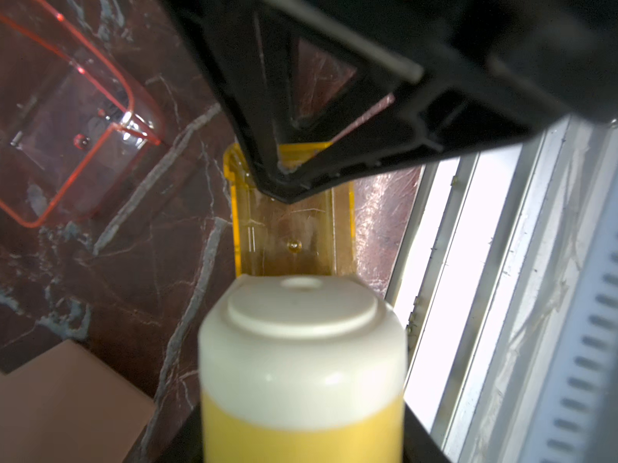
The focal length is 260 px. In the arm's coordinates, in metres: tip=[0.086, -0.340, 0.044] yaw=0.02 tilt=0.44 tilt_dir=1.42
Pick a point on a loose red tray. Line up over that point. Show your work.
Loose red tray: at (38, 112)
Going straight down, the gripper lands at: (295, 334)
Gap right in the image ≈ -0.115 m
Gap up in the image ≈ 0.100 m
Image right, in the arm's axes = (cos(yaw), sin(yaw)) = (cos(0.02), sin(0.02)) = (1.000, 0.020)
Image up, in the arm's axes = (-sin(yaw), cos(yaw)) = (-0.020, 1.000)
Move = gap right × image right + gap up × image up = -0.115 × (1.000, 0.020) + 0.100 × (-0.020, 1.000) = (-0.117, 0.098) m
Goal = tip + move = (0.086, -0.340) + (-0.117, 0.098) = (-0.031, -0.242) m
Length of the move = √((-0.117)² + 0.098²) = 0.153 m
Lined up before moving (within 0.02 m)? 0.153 ≥ 0.02, so no
